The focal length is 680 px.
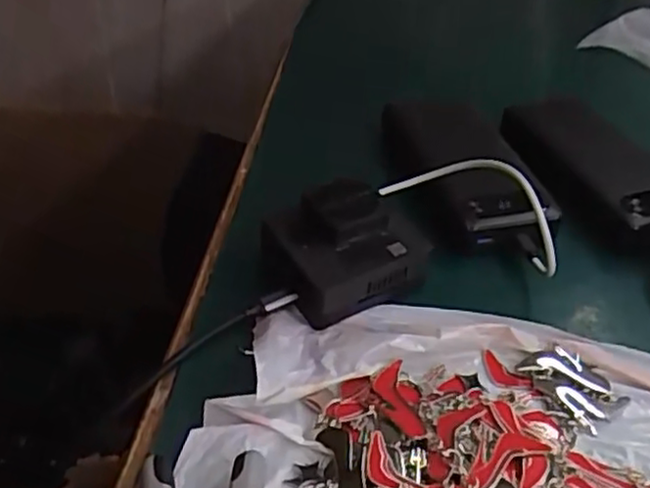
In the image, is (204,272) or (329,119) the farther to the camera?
(329,119)

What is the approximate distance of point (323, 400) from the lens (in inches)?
13.40

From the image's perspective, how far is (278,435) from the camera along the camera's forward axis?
32.2 centimetres

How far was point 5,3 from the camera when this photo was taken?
101.8 centimetres

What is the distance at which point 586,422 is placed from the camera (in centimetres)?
33.6

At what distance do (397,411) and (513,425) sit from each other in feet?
0.185

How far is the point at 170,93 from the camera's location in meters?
1.097

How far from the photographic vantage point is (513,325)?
375mm

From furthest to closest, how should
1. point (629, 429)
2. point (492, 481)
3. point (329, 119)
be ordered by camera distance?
point (329, 119), point (629, 429), point (492, 481)

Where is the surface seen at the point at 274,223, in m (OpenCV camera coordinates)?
(-0.030, -0.012, 0.402)

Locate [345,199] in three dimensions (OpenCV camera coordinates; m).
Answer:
(0.011, -0.025, 0.390)

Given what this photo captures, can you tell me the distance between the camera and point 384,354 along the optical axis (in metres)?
0.349

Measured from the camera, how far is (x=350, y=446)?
0.316 meters

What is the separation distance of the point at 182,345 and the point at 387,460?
0.125m

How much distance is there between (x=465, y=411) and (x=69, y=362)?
32.35 inches

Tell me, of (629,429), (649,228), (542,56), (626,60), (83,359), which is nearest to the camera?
(629,429)

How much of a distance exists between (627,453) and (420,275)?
14.0cm

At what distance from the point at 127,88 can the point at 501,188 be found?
0.792m

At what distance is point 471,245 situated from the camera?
16.88 inches

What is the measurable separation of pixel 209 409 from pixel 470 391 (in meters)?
0.129

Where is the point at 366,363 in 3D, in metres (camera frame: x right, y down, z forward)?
(0.021, 0.060, 0.344)

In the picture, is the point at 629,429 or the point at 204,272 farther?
the point at 204,272

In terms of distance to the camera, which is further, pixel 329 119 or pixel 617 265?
pixel 329 119
